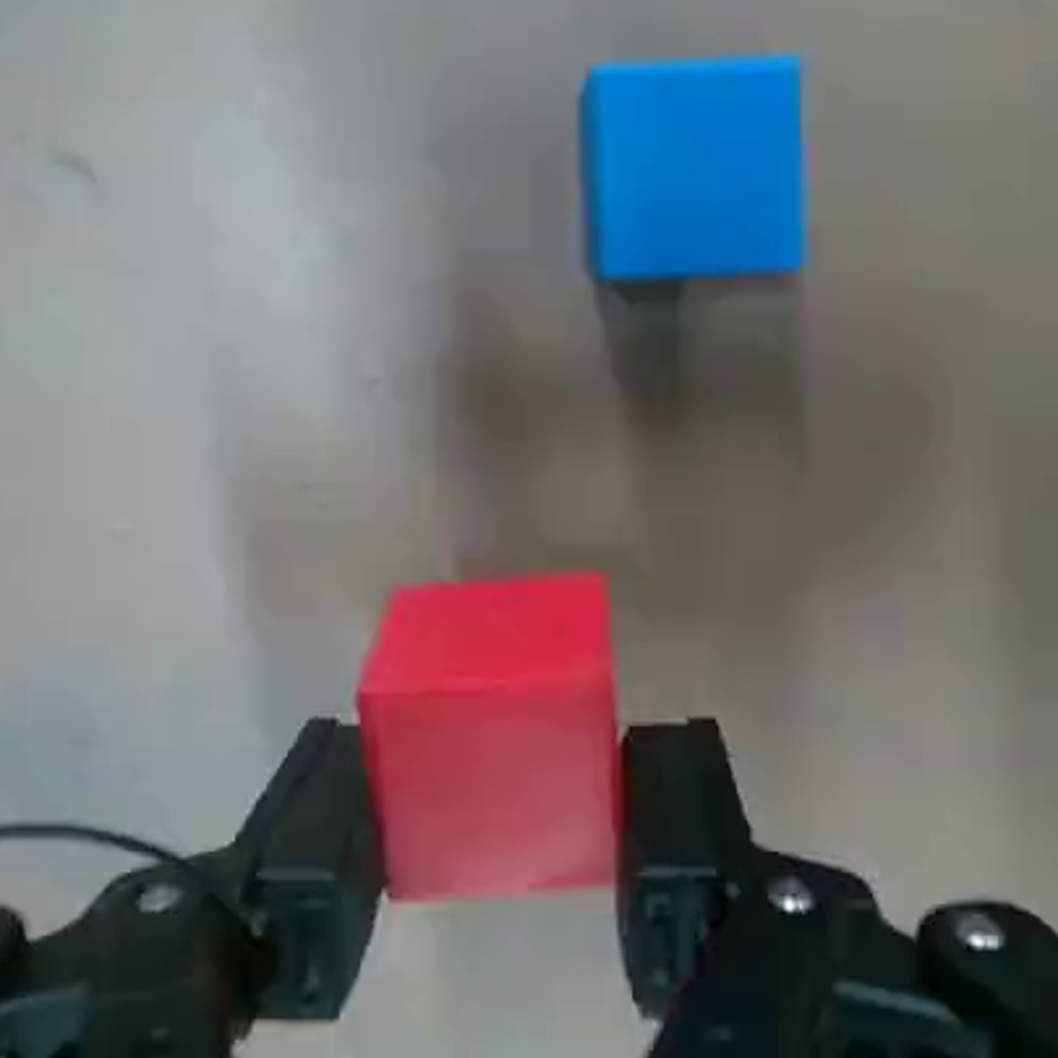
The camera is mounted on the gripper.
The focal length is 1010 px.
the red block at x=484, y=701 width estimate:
32 mm
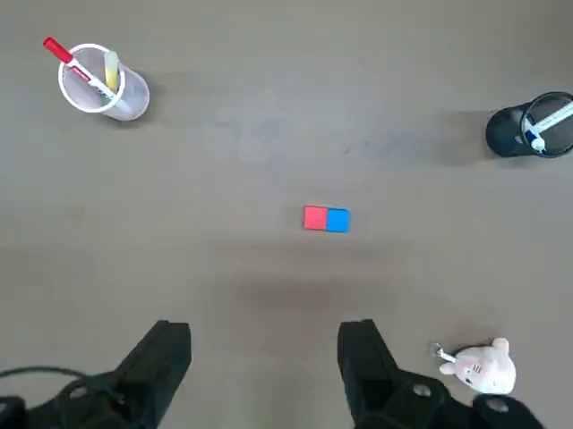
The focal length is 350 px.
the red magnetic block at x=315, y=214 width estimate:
35 mm
